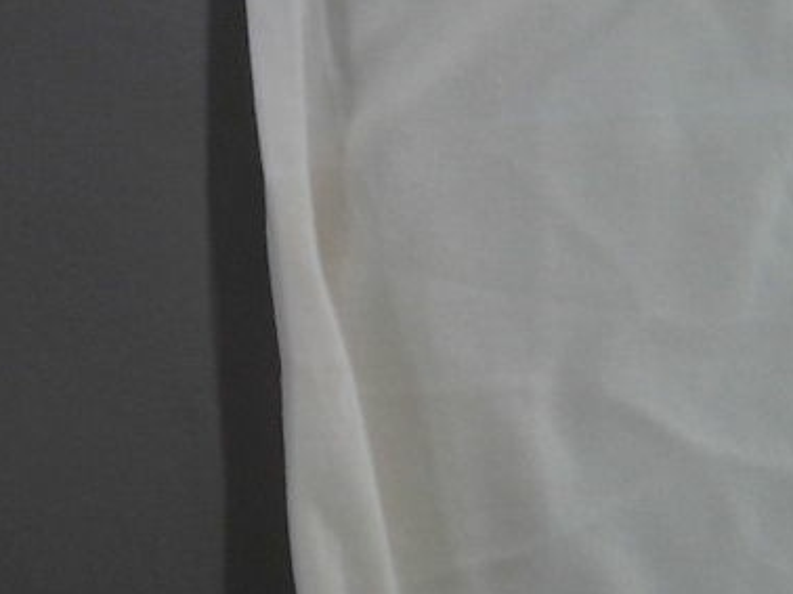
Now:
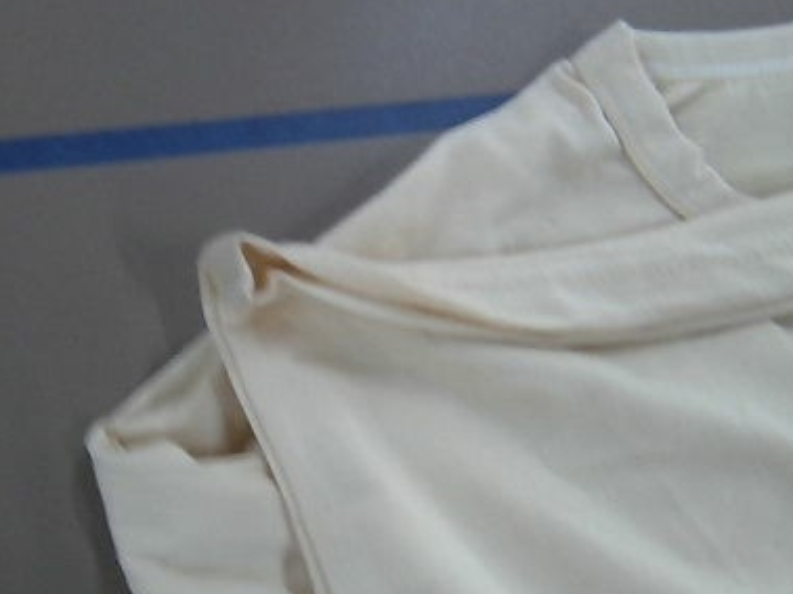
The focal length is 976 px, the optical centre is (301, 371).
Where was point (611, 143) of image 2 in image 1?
out of view
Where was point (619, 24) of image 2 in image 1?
out of view
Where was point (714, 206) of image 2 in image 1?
out of view
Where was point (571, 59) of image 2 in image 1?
out of view
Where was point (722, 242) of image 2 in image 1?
out of view
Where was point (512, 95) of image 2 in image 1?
out of view
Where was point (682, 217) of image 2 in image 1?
out of view
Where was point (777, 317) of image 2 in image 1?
out of view
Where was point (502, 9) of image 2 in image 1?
out of view
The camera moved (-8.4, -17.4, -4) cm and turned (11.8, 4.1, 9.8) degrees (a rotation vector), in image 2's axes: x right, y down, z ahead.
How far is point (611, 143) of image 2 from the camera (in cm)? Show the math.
Match in image 1: out of view, so can't triangulate
Depth by eye ≈ 28.1 cm
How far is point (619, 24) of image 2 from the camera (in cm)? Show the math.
Match in image 1: out of view, so can't triangulate
Depth by eye ≈ 29.0 cm
